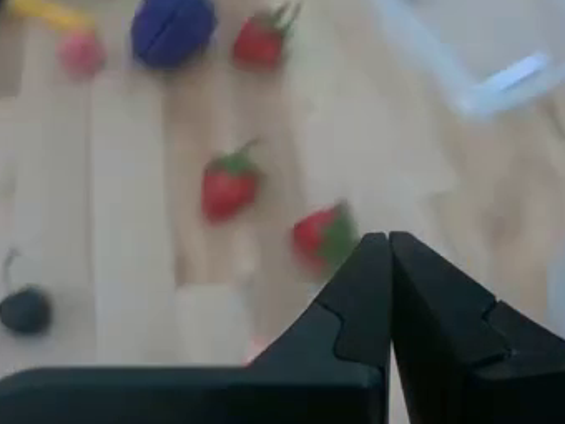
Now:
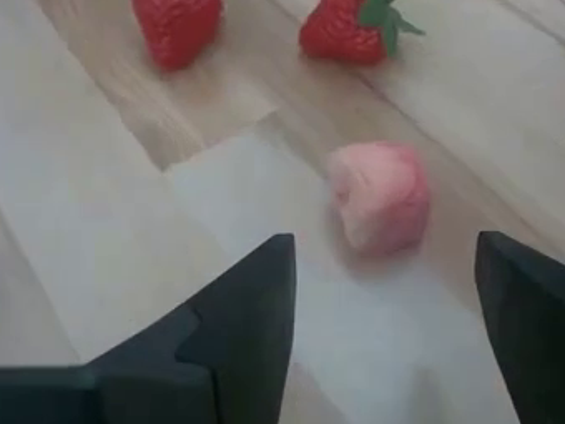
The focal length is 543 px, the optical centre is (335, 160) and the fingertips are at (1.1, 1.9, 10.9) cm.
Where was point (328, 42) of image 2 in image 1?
[300, 246]
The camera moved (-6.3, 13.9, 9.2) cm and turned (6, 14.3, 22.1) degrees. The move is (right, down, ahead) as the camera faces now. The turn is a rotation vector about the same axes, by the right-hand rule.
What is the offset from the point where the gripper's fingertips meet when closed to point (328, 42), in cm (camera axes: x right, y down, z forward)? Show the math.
In image 1: (300, 246)
Lens distortion: small
With the camera's turn undone = (300, 246) rotated by (-6, -14.3, -22.1) degrees = (209, 343)
Shift in y = 343 − 42 = 301 px
Pixels from centre = 343 − 160 = 183 px
Depth = (focal length × move down − pixels from centre × move ahead) ÷ shift = (543 × 13.9 − 183 × 9.2) ÷ 301 = (7547.7 − 1683.6) ÷ 301 = 5864.1 ÷ 301 = 19.5 cm
Right of the camera = (x − centre x) × depth ÷ focal length = (328 − 335) × 19.5 ÷ 543 = -0.3 cm
Down from the camera = (y − centre y) × depth ÷ focal length = (42 − 160) × 19.5 ÷ 543 = -4.2 cm
Offset = (right, down, depth) − fingertips = (-0.3, -4.2, 19.5) − (1.1, 1.9, 10.9) = (-1.4, -6.1, 8.6) cm
Between the fingers? no
